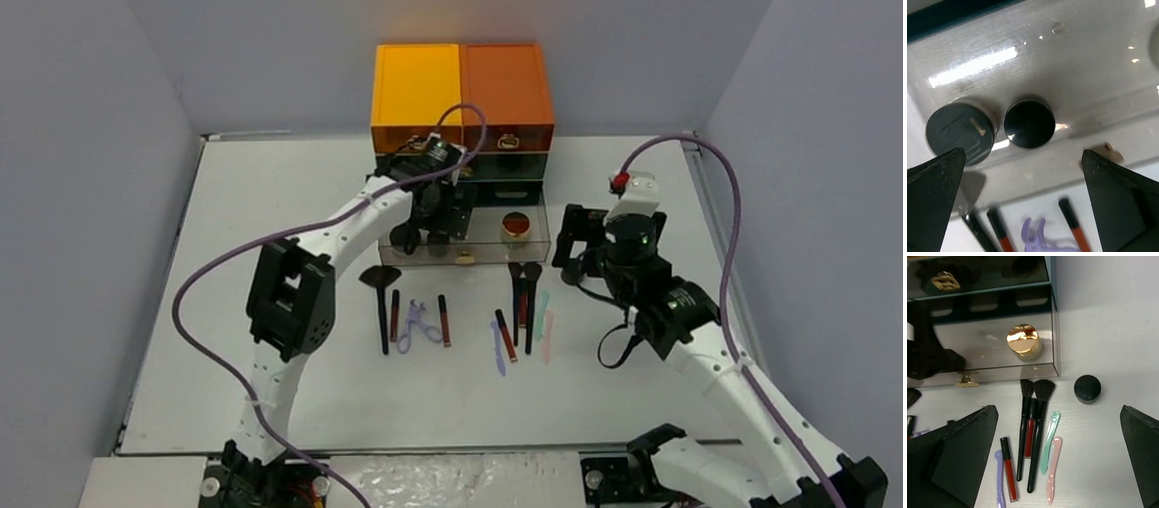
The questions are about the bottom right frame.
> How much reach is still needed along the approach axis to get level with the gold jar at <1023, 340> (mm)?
208 millimetres
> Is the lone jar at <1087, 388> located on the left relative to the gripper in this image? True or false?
false
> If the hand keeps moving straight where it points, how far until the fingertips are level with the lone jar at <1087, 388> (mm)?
135 millimetres
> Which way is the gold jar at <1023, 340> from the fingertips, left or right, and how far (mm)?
60 millimetres to the left
